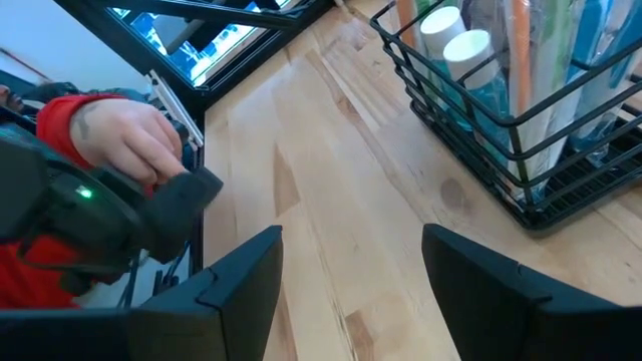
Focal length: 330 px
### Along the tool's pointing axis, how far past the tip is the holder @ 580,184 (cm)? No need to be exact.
Around 6 cm forward.

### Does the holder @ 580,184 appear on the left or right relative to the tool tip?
right

